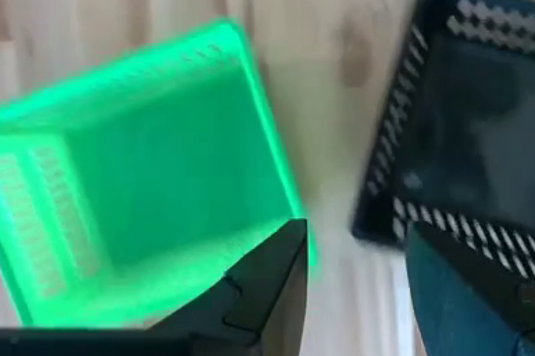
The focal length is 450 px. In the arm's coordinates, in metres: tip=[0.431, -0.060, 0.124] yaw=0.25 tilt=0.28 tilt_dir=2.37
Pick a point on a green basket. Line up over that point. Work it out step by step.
Green basket: at (127, 174)
Going straight down, the gripper lands at: (378, 184)
Error right in the picture ≈ -0.145 m
Error up in the picture ≈ -0.003 m
Picture right, in the arm's axes = (cos(yaw), sin(yaw)) = (cos(0.25), sin(0.25)) = (0.969, 0.247)
Picture up, in the arm's axes = (-sin(yaw), cos(yaw)) = (-0.247, 0.969)
Move = error right * picture right + error up * picture up = -0.145 * (0.969, 0.247) + (-0.003) * (-0.247, 0.969) = (-0.140, -0.039) m
Goal = tip + move = (0.431, -0.060) + (-0.140, -0.039) = (0.291, -0.099) m
Length of the move = sqrt((-0.140)^2 + (-0.039)^2) = 0.145 m
Lined up before moving (within 0.02 m)? 0.145 >= 0.02, so no
